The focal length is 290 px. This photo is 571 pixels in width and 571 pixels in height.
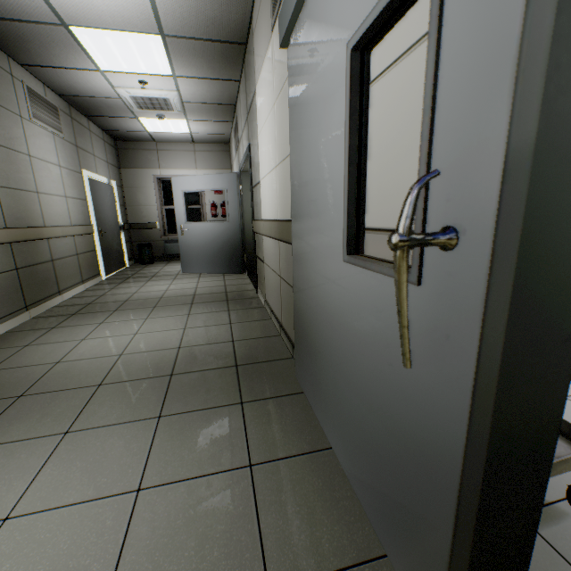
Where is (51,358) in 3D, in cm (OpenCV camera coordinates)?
(-210, 65, 256)

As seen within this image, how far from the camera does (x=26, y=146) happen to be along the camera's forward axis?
154 inches

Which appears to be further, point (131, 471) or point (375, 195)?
point (131, 471)

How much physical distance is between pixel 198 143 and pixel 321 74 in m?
7.99

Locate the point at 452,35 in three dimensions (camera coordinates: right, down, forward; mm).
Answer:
(332, -496, 566)

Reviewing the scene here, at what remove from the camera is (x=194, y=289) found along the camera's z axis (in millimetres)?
4957

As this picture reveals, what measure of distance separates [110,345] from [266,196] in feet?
7.23

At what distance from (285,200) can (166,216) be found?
7.19 metres

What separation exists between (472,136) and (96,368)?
2817mm

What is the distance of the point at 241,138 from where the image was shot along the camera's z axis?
5.17 m

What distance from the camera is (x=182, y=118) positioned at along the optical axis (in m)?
6.08

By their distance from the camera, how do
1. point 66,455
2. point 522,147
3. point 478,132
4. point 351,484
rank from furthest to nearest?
point 66,455, point 351,484, point 478,132, point 522,147

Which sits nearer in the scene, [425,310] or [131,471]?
[425,310]

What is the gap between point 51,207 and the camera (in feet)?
14.4

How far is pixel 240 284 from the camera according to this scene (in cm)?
526

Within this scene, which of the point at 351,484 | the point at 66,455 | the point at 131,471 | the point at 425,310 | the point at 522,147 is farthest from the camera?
the point at 66,455

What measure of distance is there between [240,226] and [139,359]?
388 centimetres

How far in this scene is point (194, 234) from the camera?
6.09 meters

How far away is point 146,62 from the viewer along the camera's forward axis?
3.90 m

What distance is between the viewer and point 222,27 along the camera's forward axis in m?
3.24

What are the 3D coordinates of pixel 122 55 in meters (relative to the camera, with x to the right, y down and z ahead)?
(-2.13, -3.01, 3.74)

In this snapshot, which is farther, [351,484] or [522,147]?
[351,484]

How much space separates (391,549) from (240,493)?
24.4 inches
